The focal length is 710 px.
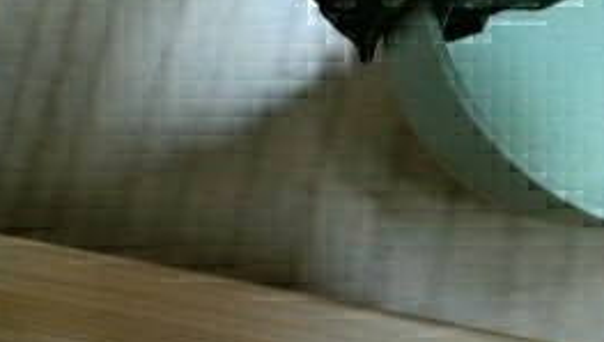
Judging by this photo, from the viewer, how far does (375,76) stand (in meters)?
0.23

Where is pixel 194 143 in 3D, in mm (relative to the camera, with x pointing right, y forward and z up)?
(-34, 222, 9)

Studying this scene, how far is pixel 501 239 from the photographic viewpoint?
22.5 centimetres

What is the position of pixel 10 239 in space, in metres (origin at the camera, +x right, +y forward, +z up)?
(-0.050, 0.120, -0.012)

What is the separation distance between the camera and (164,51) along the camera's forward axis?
0.22m

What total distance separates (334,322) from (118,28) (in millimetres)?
138

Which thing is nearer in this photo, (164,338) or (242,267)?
(164,338)

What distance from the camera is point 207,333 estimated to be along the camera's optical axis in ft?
0.40

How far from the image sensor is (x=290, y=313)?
123mm

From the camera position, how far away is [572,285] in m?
0.23

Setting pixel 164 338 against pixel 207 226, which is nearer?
pixel 164 338

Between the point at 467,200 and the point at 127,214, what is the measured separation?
106 mm

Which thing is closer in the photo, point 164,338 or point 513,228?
point 164,338

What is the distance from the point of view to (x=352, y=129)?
0.745ft

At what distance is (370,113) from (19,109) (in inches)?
4.34

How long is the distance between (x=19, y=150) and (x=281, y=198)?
0.271 ft

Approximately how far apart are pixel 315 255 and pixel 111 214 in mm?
65

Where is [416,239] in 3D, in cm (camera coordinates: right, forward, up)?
(3.6, 22.4, -2.2)

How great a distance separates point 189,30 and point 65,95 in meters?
0.04

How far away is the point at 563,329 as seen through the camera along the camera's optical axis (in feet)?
0.73

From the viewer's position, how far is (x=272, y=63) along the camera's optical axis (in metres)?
0.23
